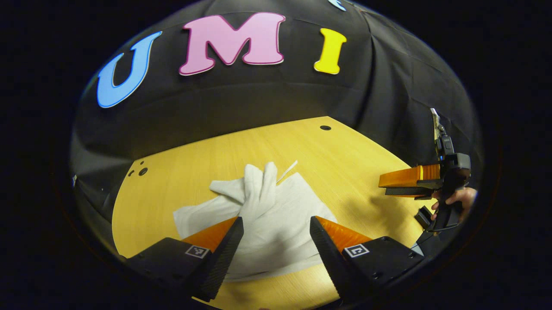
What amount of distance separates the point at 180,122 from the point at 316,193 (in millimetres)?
541

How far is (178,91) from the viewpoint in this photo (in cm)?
31.3

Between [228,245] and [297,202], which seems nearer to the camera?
[228,245]

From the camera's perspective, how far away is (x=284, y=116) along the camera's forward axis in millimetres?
626

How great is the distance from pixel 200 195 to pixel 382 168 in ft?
1.943

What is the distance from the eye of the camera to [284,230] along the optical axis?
24.6 cm

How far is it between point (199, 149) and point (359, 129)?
1029 millimetres

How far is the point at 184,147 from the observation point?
0.515 m

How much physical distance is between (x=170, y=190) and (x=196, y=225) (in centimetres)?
16.8

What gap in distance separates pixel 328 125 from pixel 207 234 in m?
0.738

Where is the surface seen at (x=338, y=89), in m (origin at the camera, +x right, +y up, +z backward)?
(0.345, 0.451, -0.621)

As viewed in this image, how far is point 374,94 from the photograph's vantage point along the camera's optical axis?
2.130 ft

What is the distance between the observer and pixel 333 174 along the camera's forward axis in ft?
1.252

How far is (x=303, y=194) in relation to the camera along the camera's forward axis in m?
0.319

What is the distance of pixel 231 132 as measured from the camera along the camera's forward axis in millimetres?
581

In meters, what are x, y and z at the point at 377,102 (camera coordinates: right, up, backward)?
(0.675, 0.438, -0.665)

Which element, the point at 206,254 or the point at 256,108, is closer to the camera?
the point at 206,254

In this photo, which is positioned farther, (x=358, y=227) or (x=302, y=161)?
(x=302, y=161)

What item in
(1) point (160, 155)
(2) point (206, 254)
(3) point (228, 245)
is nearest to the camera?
(2) point (206, 254)

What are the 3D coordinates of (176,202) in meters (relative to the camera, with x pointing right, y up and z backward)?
(-0.264, -0.126, -0.277)

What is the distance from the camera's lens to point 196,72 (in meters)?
0.301

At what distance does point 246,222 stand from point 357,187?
0.309 meters

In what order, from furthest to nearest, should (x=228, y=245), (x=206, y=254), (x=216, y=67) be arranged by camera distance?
(x=216, y=67) > (x=228, y=245) > (x=206, y=254)
